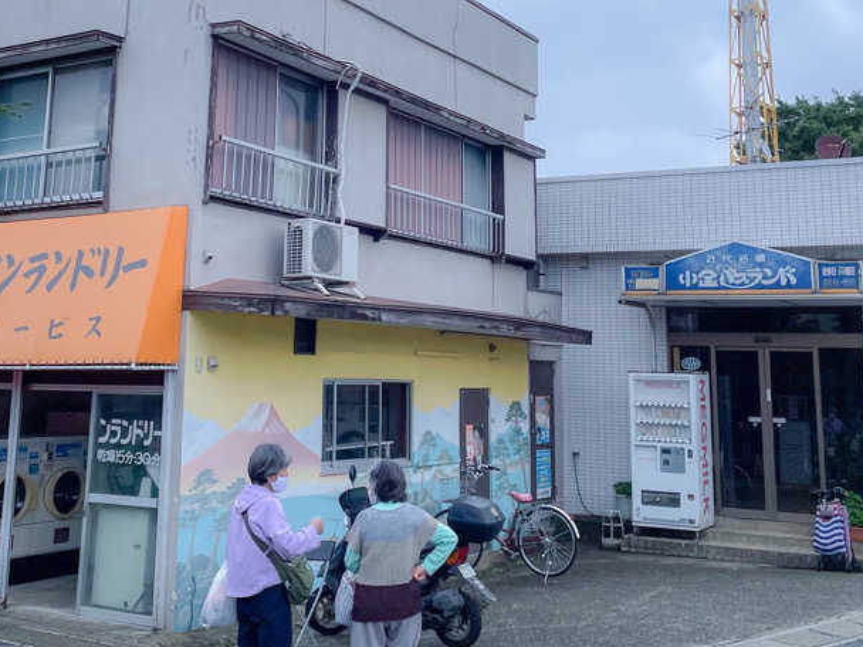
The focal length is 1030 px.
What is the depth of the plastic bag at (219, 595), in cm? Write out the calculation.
Edges: (225, 560), (228, 626)
True span ≈ 39.6 cm
Span in pixels = √((228 - 225)² + (626 - 560)²) = 66 px
Distance = focal length · true span / span in pixels = 1030 · 39.6 / 66 = 618.0 cm
